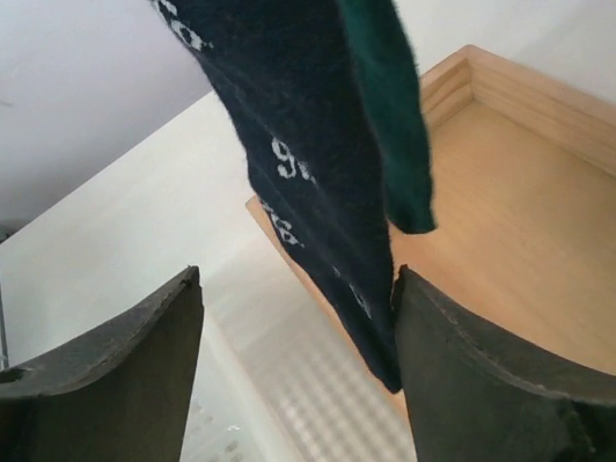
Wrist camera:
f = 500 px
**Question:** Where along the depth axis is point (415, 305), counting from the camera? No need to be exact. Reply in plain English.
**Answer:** Around 12 centimeters.

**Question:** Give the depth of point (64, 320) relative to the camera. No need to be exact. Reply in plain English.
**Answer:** Roughly 49 centimeters.

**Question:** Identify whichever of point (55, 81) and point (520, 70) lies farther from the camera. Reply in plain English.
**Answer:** point (55, 81)

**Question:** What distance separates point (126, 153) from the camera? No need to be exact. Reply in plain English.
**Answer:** I'd estimate 63 centimeters.

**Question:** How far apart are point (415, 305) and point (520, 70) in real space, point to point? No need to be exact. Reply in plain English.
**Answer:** approx 34 centimeters

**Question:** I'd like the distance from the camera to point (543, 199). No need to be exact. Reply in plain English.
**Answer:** Depth: 36 centimeters.

